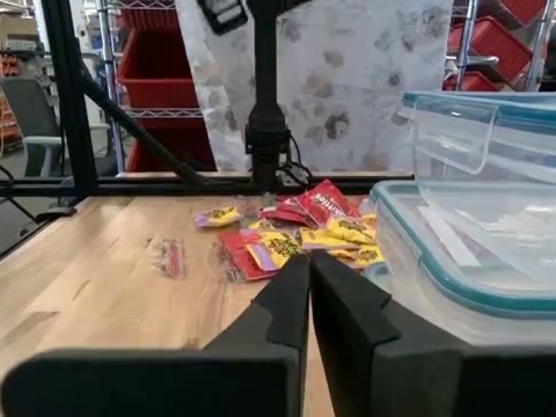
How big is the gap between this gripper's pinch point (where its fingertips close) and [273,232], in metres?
0.431

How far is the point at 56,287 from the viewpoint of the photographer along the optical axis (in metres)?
0.438

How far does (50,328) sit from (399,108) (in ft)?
3.961

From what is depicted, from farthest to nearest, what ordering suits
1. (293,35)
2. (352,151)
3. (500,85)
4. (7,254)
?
(500,85)
(352,151)
(293,35)
(7,254)

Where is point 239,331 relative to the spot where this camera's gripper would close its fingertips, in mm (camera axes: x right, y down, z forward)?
(-16, 2, -47)

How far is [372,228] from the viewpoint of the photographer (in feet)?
1.732

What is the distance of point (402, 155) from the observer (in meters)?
1.340

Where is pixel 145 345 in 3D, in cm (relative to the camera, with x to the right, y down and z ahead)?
(-12.3, 12.8, 34.7)

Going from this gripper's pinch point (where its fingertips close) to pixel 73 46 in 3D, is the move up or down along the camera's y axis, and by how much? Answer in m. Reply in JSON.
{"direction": "up", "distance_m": 0.308}

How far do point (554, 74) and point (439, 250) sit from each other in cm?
437.5

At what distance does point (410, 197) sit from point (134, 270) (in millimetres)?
353

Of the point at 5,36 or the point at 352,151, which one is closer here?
the point at 352,151

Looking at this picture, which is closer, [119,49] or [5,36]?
[119,49]

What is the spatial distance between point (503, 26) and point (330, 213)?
271.5 cm

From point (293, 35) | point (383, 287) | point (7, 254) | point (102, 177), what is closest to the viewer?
point (383, 287)

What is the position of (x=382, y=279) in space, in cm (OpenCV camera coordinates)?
(8.6, 5.8, 30.8)

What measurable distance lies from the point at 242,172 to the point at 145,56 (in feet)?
2.293

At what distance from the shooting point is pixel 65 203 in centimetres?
71.3

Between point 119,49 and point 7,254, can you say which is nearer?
point 7,254

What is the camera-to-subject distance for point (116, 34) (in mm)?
1280

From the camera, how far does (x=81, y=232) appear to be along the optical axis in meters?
0.586

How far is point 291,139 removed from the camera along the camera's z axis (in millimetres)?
775

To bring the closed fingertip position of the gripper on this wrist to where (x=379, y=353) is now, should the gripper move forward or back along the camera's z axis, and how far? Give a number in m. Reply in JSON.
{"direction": "back", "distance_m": 0.052}

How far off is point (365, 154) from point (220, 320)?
3.474 feet

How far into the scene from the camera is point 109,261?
0.501 metres

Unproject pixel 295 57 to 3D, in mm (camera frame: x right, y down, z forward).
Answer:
(57, -480, 1192)

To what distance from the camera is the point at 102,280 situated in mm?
453
